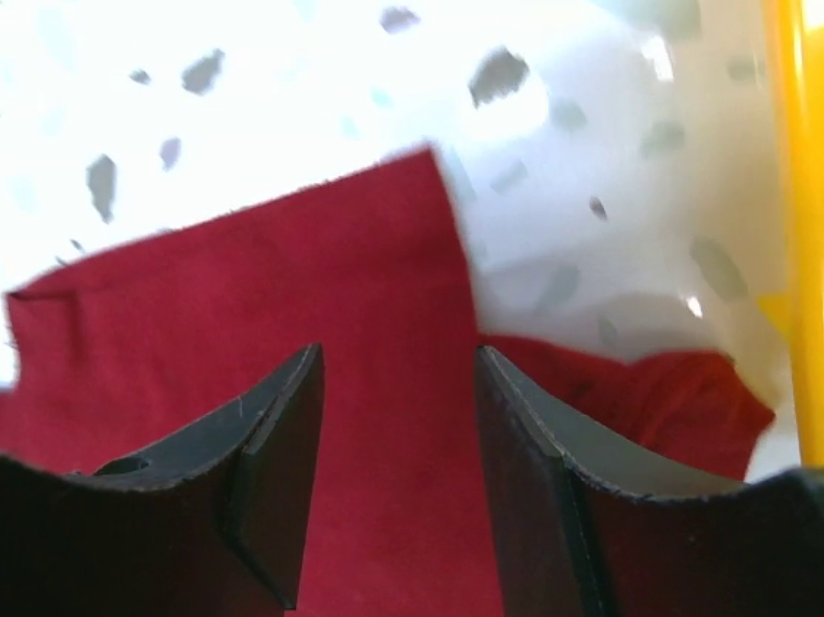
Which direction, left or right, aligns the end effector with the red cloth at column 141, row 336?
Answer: I'd say left.
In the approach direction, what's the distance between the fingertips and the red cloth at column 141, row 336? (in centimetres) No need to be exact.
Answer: About 4 centimetres, forward only.
